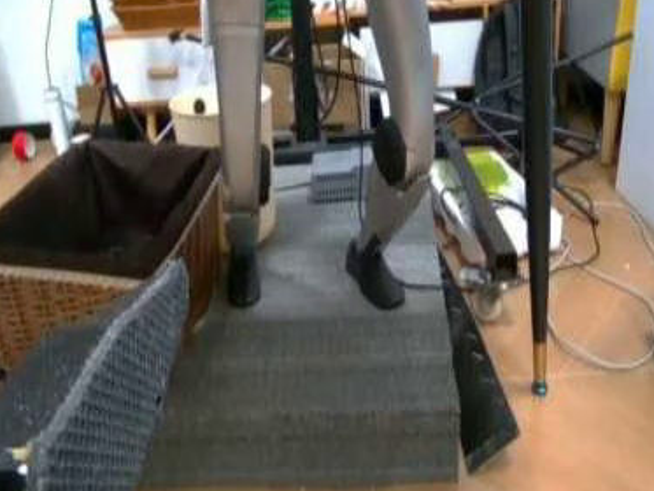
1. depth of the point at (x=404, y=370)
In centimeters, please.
roughly 97.9 centimeters
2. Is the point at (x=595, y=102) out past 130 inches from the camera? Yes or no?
no
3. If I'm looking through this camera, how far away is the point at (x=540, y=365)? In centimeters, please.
roughly 102.1 centimeters
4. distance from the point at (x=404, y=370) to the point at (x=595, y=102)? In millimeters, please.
roughly 1539 millimeters
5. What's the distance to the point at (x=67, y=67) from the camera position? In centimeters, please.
roughly 250.8 centimeters
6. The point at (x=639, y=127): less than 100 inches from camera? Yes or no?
yes
